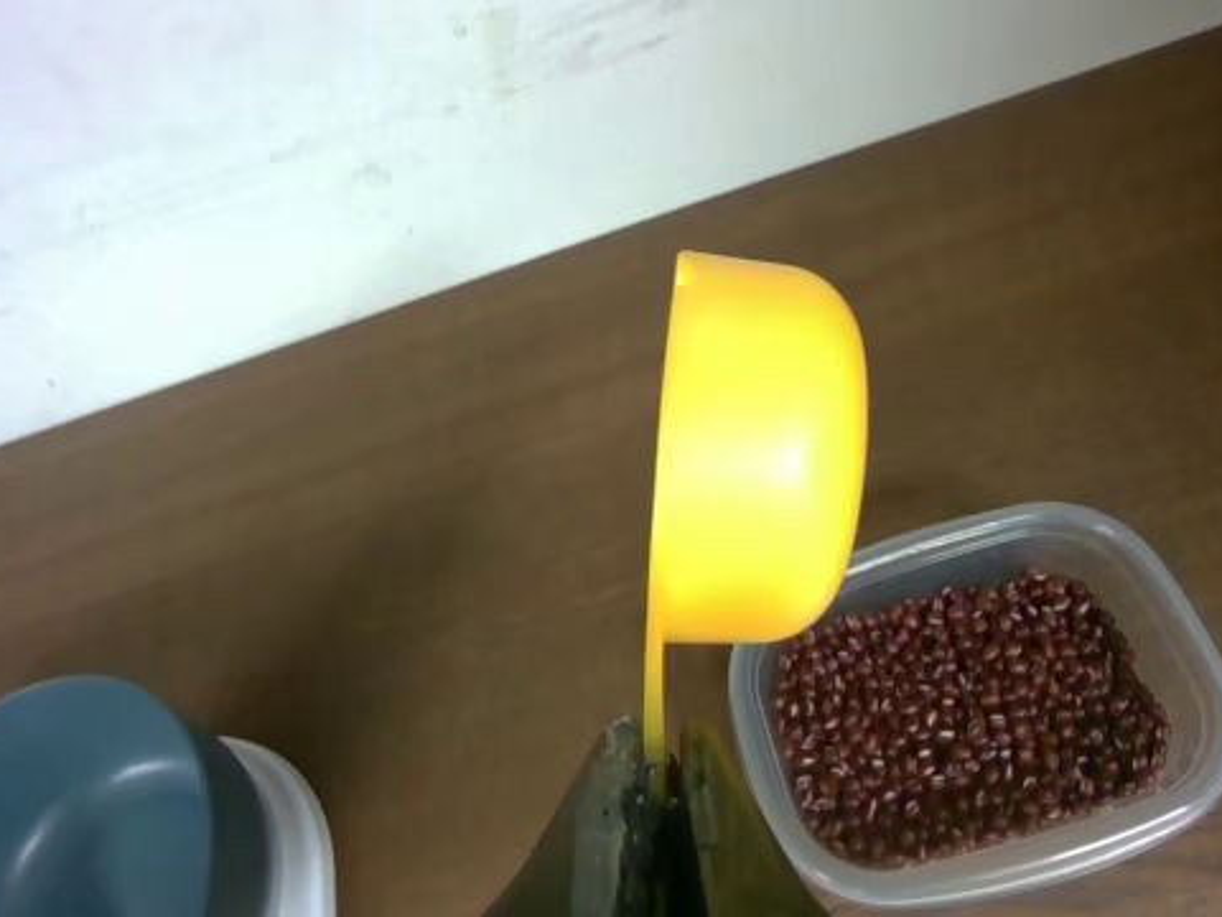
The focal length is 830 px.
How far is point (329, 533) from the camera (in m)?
0.471
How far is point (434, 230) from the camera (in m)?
0.507
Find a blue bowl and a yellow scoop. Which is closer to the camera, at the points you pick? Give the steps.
Blue bowl: pixel (75, 813), depth ≈ 36.3 cm
Yellow scoop: pixel (765, 396), depth ≈ 9.4 cm
Compare the depths: 9.4 < 36.3
Closer: yellow scoop
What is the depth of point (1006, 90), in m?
0.515
